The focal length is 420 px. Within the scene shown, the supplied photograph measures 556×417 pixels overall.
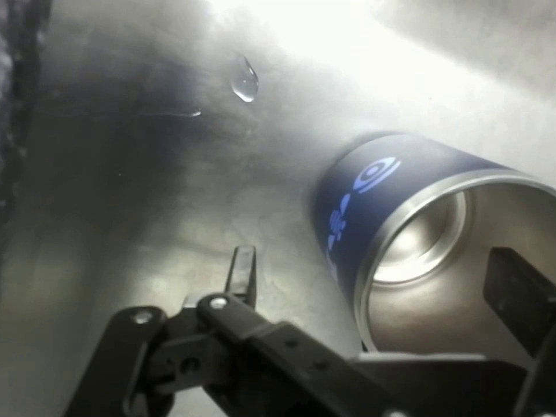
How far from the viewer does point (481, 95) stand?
21.6cm

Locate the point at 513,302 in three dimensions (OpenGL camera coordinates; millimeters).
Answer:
(78, -31, -138)

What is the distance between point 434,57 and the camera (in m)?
0.21

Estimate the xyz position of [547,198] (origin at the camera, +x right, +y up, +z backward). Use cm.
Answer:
(9.4, 0.3, -14.5)

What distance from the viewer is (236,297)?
121mm

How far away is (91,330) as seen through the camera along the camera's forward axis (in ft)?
0.79

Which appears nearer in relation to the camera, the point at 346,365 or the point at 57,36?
the point at 346,365

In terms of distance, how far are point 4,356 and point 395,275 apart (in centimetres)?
22.3

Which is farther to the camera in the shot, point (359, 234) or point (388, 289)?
point (388, 289)

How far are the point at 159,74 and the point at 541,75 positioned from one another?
0.19 meters

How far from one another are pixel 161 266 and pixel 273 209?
0.226ft

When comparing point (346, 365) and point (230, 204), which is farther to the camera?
point (230, 204)

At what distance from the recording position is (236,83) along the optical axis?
207mm

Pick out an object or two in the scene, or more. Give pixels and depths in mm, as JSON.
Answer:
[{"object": "navy mug", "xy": [463, 260], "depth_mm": 219}, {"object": "sink", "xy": [249, 191], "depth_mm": 224}]

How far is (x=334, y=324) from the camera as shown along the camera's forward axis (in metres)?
0.25

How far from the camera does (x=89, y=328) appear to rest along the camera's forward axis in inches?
9.45

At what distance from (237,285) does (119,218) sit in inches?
4.73

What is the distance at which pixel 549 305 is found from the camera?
12.1cm
